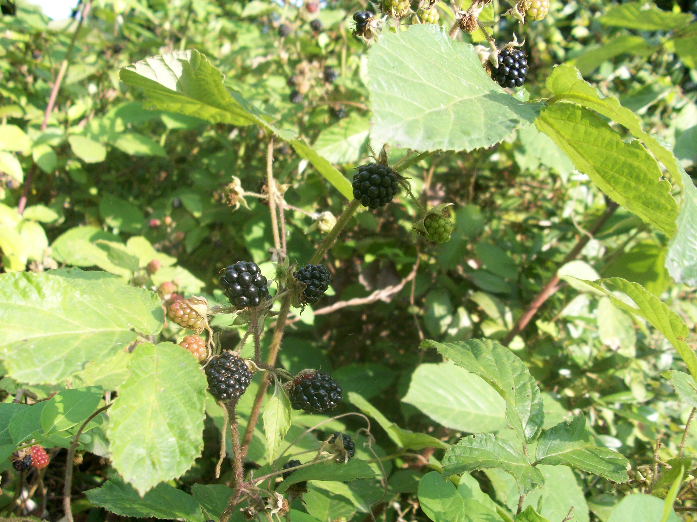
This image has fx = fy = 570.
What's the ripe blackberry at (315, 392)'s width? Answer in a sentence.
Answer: It measures about 1.5 centimeters.
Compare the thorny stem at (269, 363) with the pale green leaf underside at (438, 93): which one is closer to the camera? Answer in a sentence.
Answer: The pale green leaf underside is the nearer one.
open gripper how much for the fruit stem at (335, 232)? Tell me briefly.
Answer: Around 0.3 centimeters, I'd say.
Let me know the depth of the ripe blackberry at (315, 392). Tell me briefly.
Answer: Roughly 20.6 centimeters from the viewpoint.
